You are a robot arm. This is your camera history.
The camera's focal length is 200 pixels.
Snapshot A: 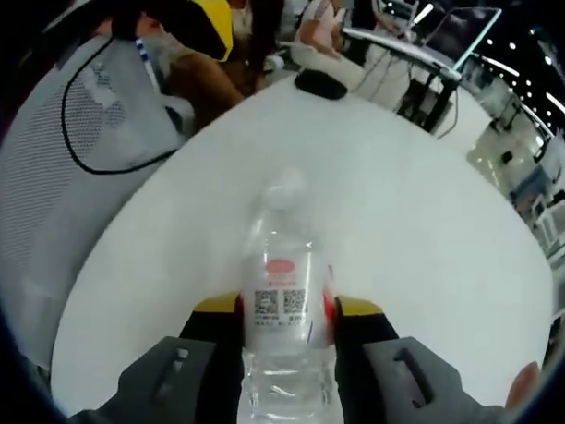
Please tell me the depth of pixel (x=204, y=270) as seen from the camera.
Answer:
0.142m
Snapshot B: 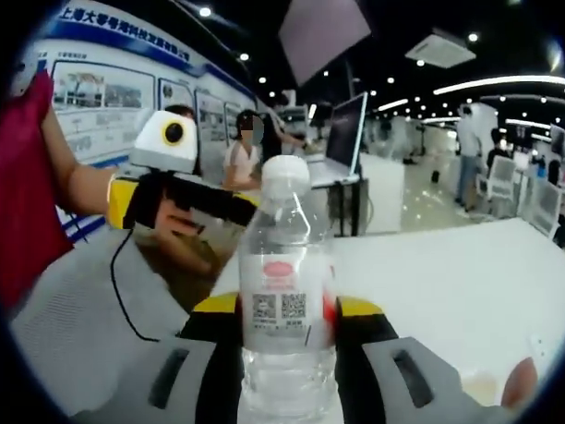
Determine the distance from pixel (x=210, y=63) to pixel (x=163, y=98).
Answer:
1.487m
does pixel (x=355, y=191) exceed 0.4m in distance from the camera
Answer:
Yes
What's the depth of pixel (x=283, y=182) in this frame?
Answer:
0.118m
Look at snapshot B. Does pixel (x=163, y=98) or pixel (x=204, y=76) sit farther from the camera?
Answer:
Pixel (x=204, y=76)
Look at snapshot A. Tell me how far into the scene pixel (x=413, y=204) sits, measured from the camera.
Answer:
0.190m
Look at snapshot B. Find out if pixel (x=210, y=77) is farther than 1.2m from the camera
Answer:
Yes
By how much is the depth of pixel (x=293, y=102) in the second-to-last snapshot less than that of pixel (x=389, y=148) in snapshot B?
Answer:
4.037m
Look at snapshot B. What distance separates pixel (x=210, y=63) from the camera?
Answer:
2.343m
